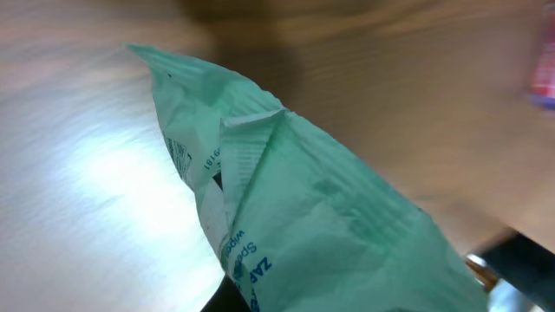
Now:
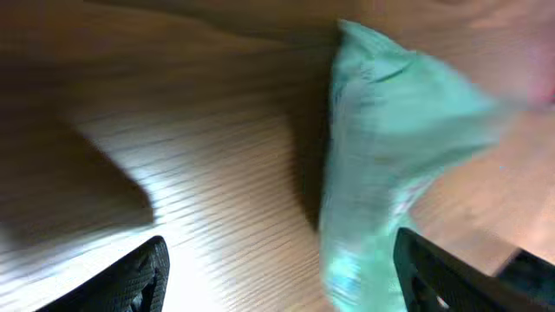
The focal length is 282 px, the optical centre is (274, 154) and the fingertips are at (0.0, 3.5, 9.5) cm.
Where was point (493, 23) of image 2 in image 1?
[410, 26]
